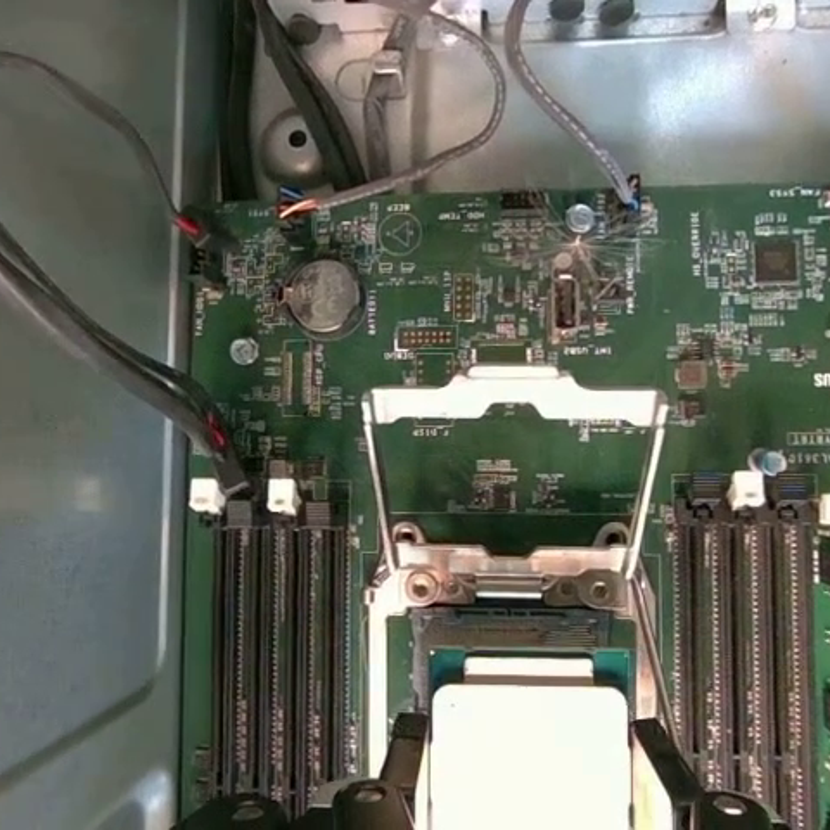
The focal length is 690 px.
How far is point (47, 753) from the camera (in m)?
0.14
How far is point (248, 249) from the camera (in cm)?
18.6
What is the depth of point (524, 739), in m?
0.13
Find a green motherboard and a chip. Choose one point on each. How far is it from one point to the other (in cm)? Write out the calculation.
Green motherboard: at (808, 332), depth ≈ 17.8 cm
Chip: at (777, 255), depth ≈ 17.9 cm
Difference across the image ≈ 2.2 cm
Depth difference = 17.9 - 17.8 = 0.1 cm
Total distance = √(difference across the image² + depth difference²) = √(2.2² + 0.1²) = 2.2 cm
